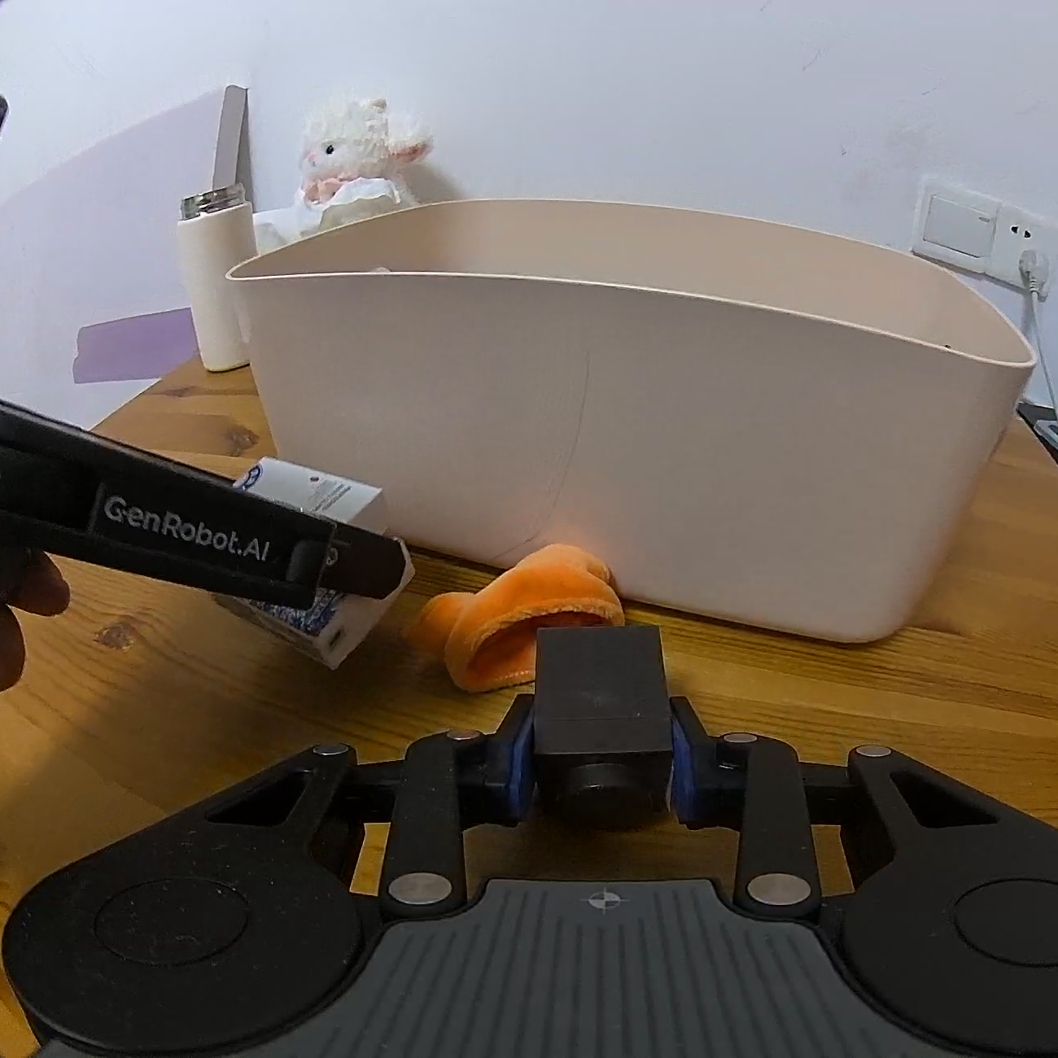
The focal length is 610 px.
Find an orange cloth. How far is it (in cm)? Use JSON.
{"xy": [483, 633], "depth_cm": 17.9}
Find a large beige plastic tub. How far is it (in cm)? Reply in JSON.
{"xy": [762, 417], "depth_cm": 15.3}
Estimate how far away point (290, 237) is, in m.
0.44
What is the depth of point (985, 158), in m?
0.43
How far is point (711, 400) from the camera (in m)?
0.15
